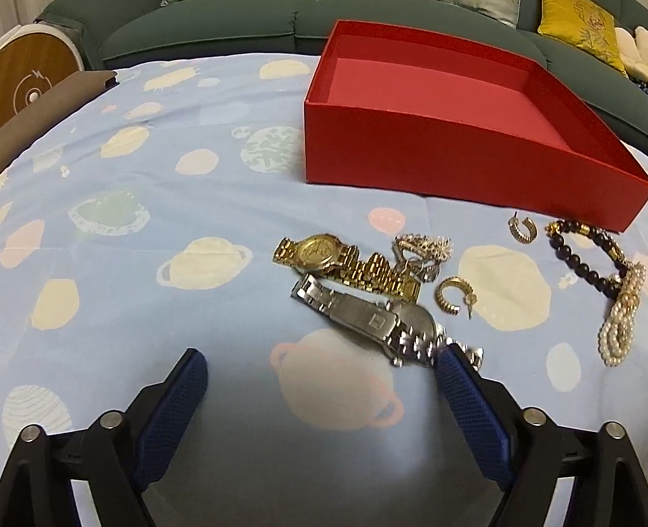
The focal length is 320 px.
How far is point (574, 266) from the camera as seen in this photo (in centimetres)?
14.5

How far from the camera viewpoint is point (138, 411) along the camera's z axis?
71mm

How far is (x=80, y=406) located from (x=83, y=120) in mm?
309

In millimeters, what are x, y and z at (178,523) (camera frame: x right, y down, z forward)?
(-50, 90, 77)

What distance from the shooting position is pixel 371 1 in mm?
697

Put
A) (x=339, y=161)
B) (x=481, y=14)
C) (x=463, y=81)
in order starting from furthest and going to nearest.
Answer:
(x=481, y=14) > (x=463, y=81) > (x=339, y=161)

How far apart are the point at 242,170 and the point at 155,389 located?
0.140 m

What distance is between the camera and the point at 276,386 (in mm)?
111

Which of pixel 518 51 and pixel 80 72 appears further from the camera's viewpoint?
pixel 518 51

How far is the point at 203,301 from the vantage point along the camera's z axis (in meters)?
0.132

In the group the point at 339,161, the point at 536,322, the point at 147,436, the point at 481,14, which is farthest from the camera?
the point at 481,14

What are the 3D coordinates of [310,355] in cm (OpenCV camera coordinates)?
(-0.5, 3.5, 11.9)

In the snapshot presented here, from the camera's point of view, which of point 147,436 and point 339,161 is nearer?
point 147,436

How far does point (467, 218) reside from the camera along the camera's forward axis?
164 millimetres

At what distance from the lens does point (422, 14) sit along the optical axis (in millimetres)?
658

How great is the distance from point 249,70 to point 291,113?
0.123m

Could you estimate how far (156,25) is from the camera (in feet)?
2.316

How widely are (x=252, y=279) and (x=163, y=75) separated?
326 mm

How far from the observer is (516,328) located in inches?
4.92

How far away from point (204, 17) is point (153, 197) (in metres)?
0.890

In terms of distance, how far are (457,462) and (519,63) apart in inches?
15.66

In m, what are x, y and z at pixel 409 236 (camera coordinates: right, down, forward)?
(0.042, -0.013, 0.154)

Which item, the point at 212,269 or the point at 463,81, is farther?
the point at 463,81
